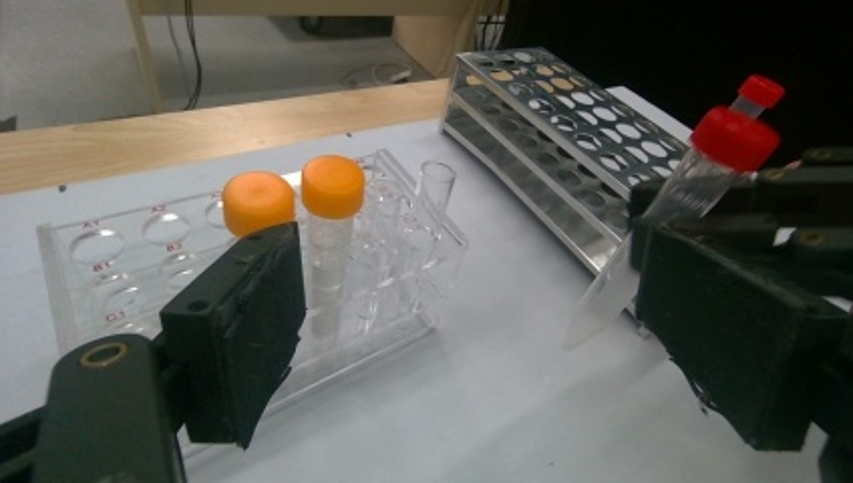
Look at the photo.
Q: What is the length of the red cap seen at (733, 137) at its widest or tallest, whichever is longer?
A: The longest visible dimension of the red cap seen at (733, 137) is 0.023m.
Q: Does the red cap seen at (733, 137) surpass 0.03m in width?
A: Nope.
